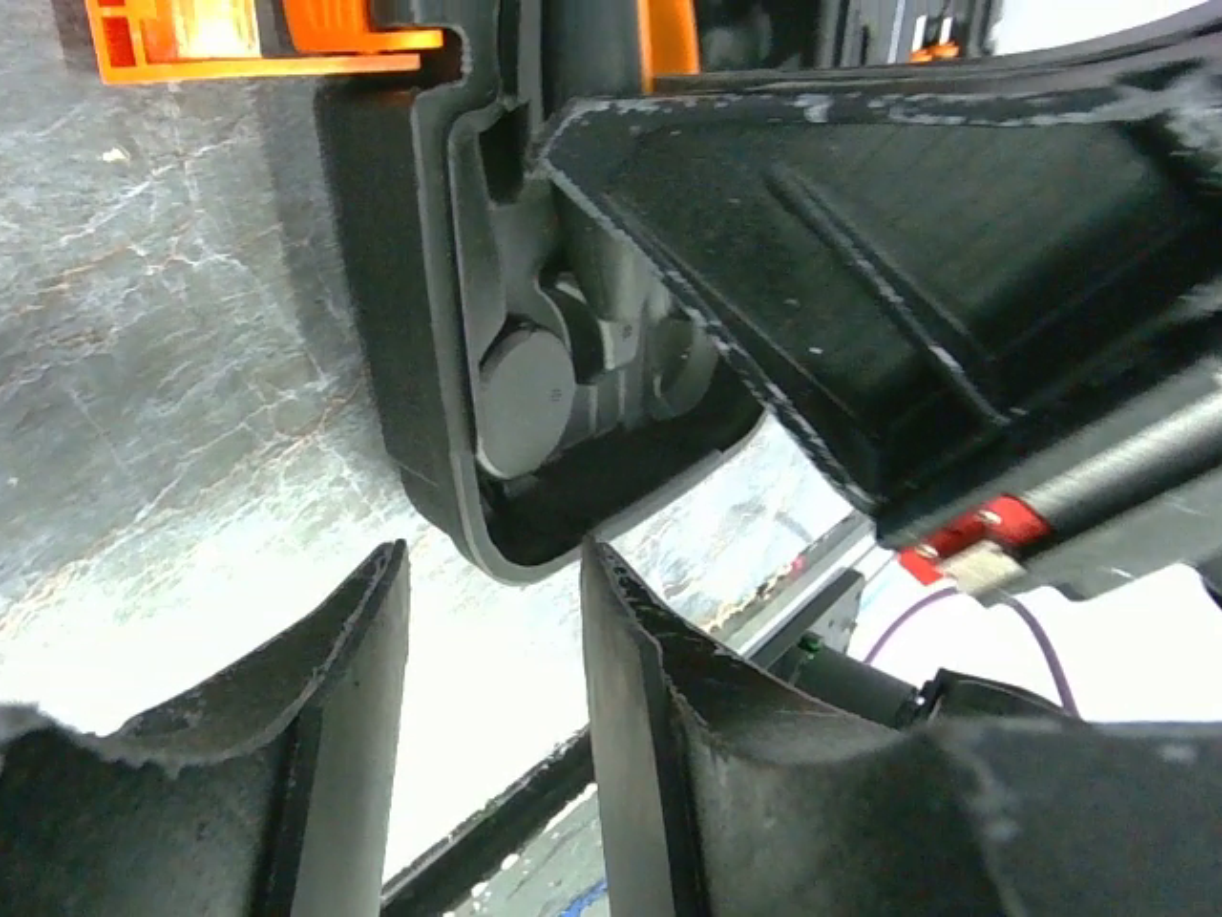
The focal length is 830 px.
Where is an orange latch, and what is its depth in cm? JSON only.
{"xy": [163, 39], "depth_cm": 11.5}
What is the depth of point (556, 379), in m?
0.191
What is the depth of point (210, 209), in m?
0.139
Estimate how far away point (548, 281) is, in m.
0.191
